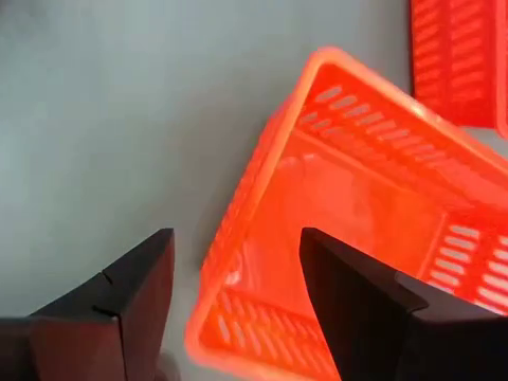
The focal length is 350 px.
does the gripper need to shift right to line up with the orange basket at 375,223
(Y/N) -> Y.
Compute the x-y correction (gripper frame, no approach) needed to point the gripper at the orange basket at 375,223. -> Right: 7.8 centimetres and down: 2.9 centimetres.
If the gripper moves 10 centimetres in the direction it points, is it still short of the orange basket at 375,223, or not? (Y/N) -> N.
